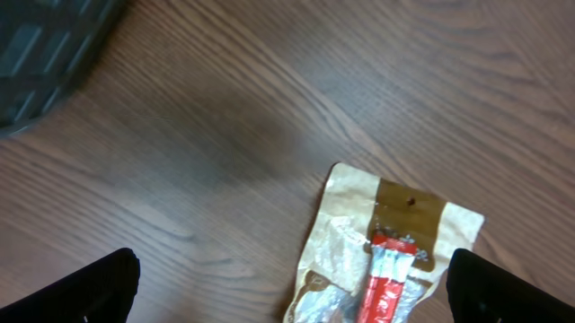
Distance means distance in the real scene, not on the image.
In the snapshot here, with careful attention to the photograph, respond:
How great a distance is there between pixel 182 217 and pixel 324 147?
0.134 meters

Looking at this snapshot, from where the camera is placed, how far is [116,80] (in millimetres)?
216

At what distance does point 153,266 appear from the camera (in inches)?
10.23

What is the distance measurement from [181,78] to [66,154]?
110 millimetres

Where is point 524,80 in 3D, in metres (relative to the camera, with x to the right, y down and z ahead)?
(0.196, -0.068, 0.240)

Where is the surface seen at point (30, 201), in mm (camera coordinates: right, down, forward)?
(-210, 32, 236)

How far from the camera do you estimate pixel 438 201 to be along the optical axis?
0.856ft

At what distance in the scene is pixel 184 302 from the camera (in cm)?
27.2

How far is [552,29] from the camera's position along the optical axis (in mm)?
231

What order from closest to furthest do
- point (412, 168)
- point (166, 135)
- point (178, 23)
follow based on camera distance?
point (178, 23), point (166, 135), point (412, 168)

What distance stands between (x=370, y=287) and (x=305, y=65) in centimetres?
18.5

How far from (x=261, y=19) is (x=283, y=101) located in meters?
0.062

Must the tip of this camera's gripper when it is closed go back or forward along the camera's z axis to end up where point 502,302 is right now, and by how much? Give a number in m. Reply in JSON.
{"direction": "back", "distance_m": 0.029}

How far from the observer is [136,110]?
0.223 metres

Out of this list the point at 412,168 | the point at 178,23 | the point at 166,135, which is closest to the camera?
the point at 178,23

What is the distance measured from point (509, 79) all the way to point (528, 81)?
17mm

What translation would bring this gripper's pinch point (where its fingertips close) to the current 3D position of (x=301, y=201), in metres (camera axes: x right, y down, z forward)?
(0.012, 0.000, 0.157)

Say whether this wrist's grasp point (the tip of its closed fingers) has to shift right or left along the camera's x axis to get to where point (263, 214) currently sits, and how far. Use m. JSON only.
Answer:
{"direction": "left", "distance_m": 0.021}

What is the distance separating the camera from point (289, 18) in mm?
214

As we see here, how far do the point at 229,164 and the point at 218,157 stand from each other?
0.034ft

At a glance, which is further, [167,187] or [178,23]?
[167,187]

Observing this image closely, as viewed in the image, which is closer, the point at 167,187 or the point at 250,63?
the point at 250,63

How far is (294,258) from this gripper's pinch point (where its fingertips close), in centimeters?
18.0

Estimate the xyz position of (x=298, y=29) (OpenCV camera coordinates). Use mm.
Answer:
(8, -99, 216)

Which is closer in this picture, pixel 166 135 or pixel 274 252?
pixel 166 135

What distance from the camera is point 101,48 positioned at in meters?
0.209

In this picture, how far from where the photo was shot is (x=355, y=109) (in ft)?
0.772
